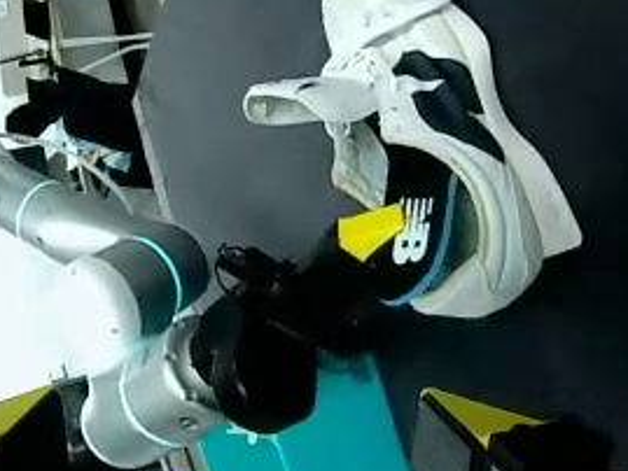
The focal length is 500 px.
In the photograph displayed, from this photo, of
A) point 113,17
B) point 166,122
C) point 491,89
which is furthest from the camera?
point 113,17

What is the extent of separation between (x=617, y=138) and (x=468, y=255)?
0.123m

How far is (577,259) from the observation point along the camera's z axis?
30.7cm

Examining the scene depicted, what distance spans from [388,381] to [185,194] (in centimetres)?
61.3

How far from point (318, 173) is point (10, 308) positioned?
9.804 feet

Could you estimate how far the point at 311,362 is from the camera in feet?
1.088

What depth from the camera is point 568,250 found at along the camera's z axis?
312mm

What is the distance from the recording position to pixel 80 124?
208.5cm

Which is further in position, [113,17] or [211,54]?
[113,17]

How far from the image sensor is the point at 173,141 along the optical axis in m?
0.965

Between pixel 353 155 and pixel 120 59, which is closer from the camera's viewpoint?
pixel 353 155

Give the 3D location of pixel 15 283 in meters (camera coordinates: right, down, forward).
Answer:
(-1.942, 0.338, 2.803)

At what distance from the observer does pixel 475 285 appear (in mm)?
278

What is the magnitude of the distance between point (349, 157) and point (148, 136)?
90.6cm

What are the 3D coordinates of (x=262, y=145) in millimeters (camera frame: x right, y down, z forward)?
(-67, -120, 647)

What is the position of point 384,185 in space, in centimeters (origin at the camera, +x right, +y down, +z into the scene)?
(4.6, -3.2, 31.7)

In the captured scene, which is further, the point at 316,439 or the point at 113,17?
the point at 113,17

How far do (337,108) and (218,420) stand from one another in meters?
0.257

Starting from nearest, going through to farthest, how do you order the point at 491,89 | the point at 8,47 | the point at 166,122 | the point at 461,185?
the point at 461,185 → the point at 491,89 → the point at 166,122 → the point at 8,47

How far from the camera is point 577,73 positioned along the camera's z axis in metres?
0.274

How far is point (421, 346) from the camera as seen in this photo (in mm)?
466

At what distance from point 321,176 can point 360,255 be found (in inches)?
10.50

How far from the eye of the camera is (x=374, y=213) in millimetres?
296
